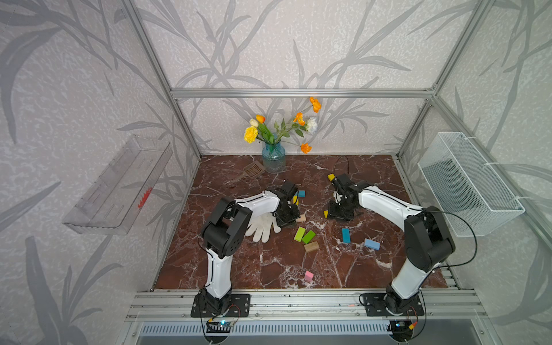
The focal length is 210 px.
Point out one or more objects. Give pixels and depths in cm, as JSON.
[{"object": "pink block", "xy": [308, 275], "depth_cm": 76.8}, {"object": "dark green block", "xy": [308, 237], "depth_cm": 90.7}, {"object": "dark wood block", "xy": [313, 246], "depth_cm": 88.2}, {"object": "blue glass vase", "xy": [274, 163], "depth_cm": 106.8}, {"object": "lime green block", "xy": [300, 231], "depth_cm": 92.5}]
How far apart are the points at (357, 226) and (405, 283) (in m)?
0.359
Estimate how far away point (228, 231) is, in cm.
52.0
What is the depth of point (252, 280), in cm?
81.1
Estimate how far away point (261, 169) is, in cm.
115.1
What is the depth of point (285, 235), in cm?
92.3
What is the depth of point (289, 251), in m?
0.885
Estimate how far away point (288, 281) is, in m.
0.806
